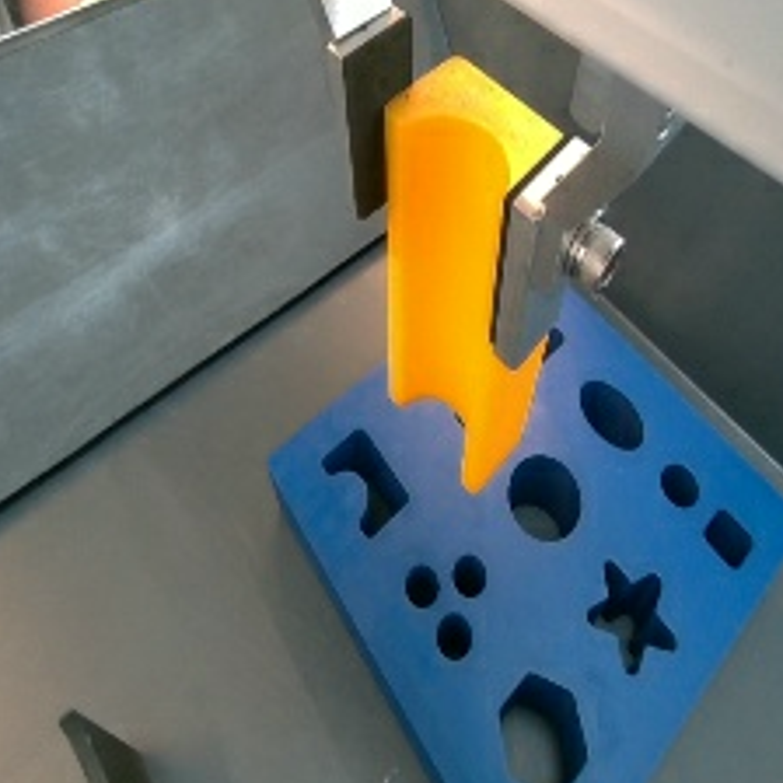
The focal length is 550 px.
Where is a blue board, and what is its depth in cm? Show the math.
Position in the image: (585, 602)
Endpoints: (372, 660), (739, 457)
Span in the image = √((739 − 372)² + (660 − 457)²) = 419 px
Actual span ≈ 23.9 cm
Distance from the camera = focal length × actual span / span in the image = 550 × 23.9 / 419 = 31.4 cm
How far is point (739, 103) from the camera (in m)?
0.066
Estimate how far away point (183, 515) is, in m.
0.370
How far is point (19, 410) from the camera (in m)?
0.369
